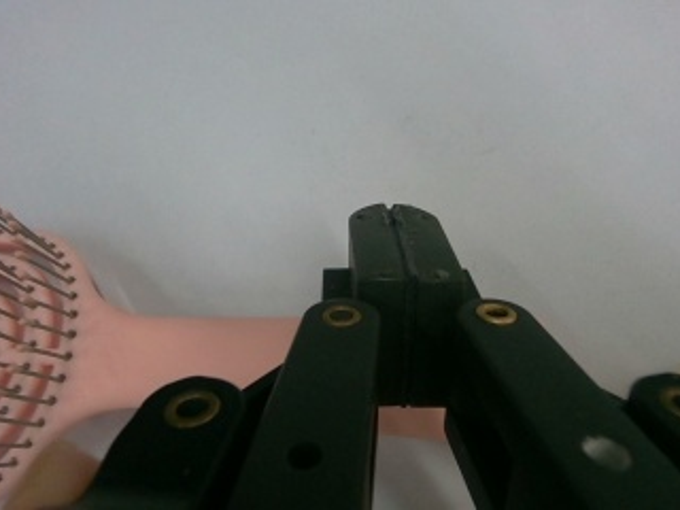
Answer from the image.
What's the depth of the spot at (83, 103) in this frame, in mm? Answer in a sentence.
The spot at (83, 103) has a depth from the camera of 154 millimetres.
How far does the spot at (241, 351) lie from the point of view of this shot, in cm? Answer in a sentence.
In this image, the depth of the spot at (241, 351) is roughly 9.3 centimetres.
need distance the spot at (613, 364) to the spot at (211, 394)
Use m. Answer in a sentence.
The distance of the spot at (613, 364) from the spot at (211, 394) is about 0.113 metres.
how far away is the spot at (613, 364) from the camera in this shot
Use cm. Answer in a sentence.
From where the picture was taken, the spot at (613, 364) is about 12.5 centimetres away.
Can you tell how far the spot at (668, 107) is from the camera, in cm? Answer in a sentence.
The camera sees the spot at (668, 107) at a depth of 15.7 centimetres.
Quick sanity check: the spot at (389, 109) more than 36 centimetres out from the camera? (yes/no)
no
